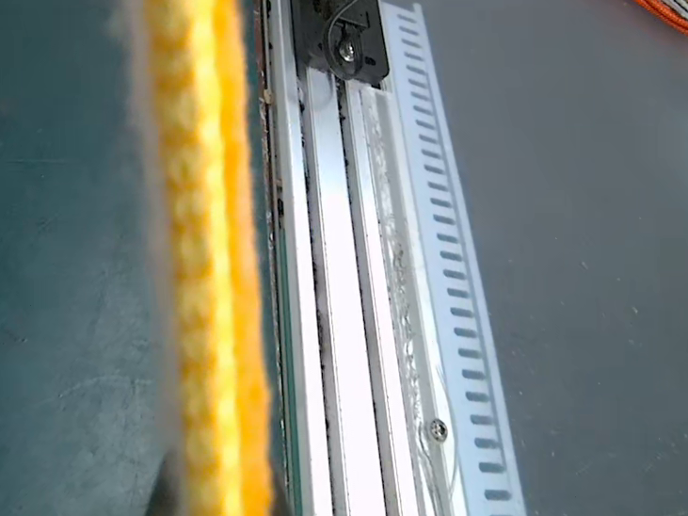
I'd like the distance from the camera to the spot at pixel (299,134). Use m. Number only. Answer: 0.374
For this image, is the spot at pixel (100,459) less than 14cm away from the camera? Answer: no
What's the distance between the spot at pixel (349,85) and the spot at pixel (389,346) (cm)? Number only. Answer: 15.8
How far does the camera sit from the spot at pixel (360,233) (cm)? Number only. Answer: 37.7
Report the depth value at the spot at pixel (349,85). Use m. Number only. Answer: 0.413
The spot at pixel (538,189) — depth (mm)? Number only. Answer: 476
